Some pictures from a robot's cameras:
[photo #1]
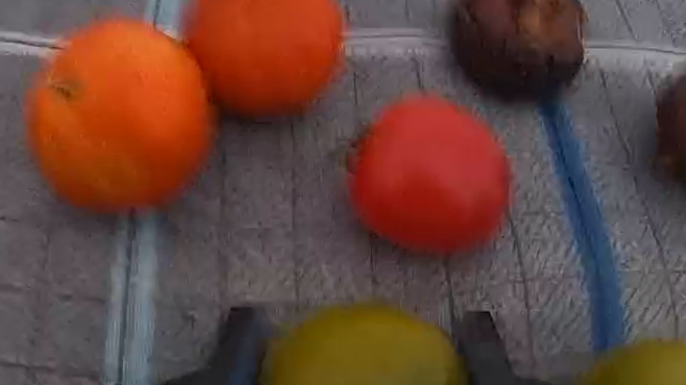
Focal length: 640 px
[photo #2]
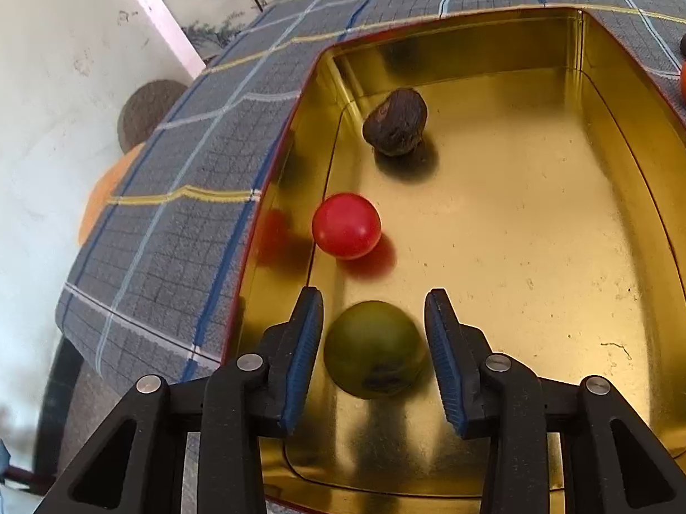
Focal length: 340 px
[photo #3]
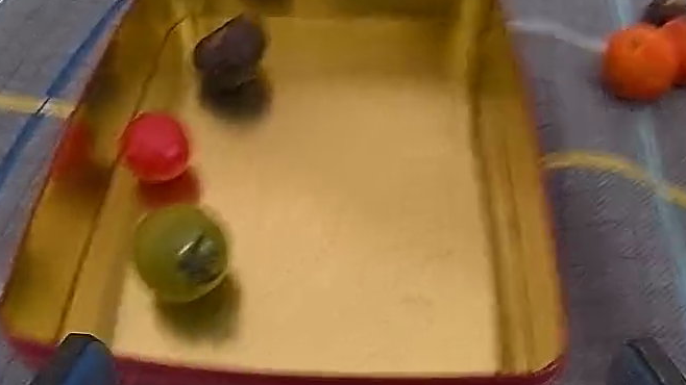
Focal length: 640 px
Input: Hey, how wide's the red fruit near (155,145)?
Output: 3.1 centimeters
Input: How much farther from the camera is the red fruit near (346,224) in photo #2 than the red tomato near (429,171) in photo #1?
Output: 2.4 centimeters
